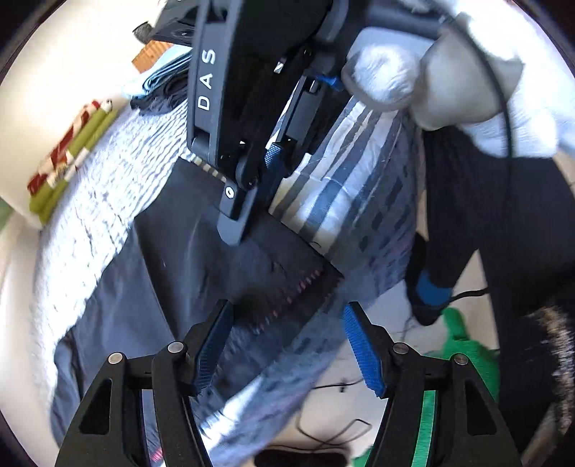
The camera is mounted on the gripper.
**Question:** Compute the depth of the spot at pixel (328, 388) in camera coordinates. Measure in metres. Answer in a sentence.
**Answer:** The spot at pixel (328, 388) is at a depth of 0.568 m.

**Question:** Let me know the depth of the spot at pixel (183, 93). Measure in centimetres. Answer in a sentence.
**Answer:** From the viewpoint of this photo, the spot at pixel (183, 93) is 37.4 cm away.

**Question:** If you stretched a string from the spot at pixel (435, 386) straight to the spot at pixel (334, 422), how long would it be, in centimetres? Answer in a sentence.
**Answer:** The straight-line distance between the spot at pixel (435, 386) and the spot at pixel (334, 422) is 67.9 cm.

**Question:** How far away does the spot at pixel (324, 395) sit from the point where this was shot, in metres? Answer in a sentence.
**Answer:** Along the camera's viewing axis, the spot at pixel (324, 395) is 0.562 m out.

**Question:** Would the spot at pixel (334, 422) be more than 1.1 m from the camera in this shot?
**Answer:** no

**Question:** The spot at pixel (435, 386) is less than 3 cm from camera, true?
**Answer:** no

